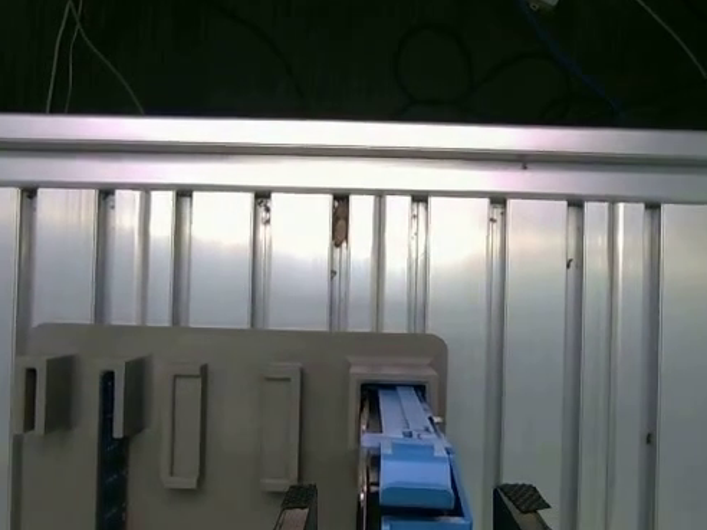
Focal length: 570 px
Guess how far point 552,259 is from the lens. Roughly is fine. 11 inches.
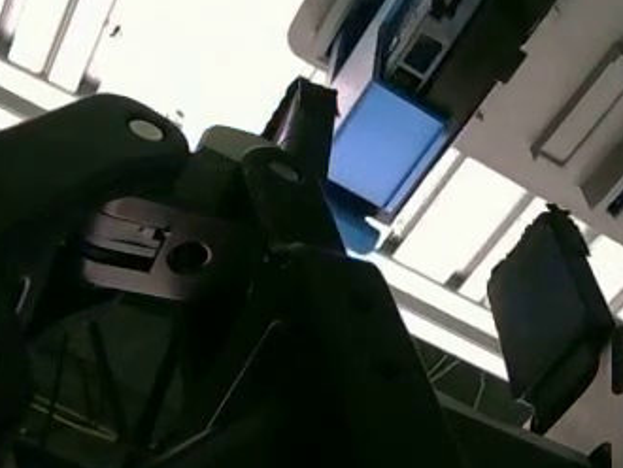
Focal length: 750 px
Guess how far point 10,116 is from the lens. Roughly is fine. 14 inches.
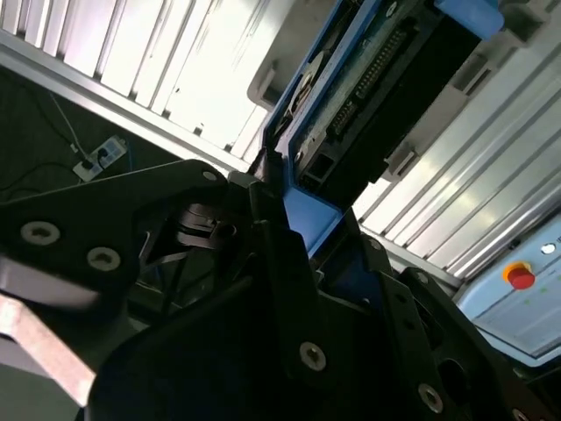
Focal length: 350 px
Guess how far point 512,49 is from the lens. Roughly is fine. 14 inches.
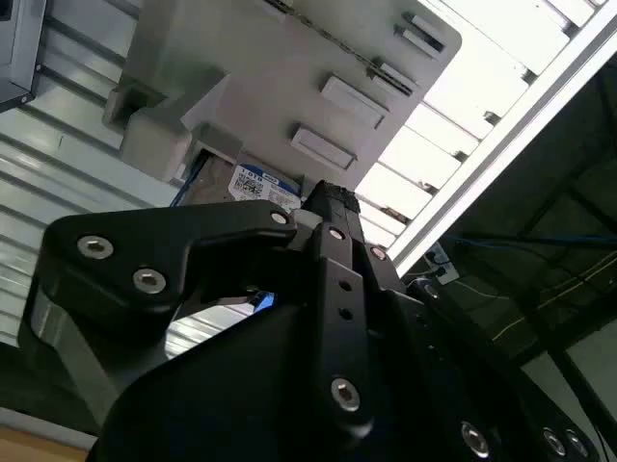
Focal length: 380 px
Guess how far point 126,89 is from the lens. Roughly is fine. 11 inches.
